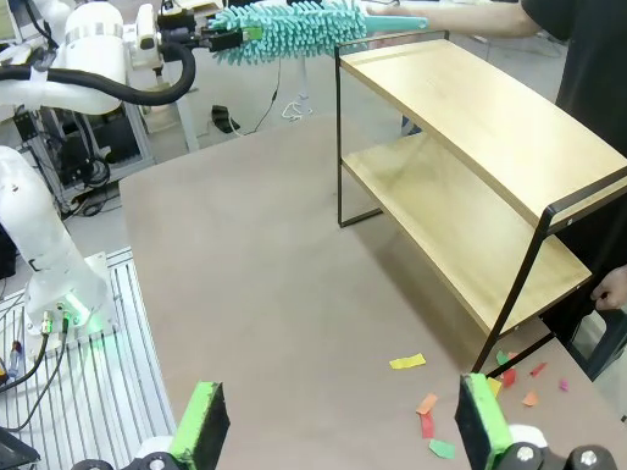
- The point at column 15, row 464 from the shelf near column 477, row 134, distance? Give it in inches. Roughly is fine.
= 34
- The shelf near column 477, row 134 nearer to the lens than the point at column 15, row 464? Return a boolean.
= True
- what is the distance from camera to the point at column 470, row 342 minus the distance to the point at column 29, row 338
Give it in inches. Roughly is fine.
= -7
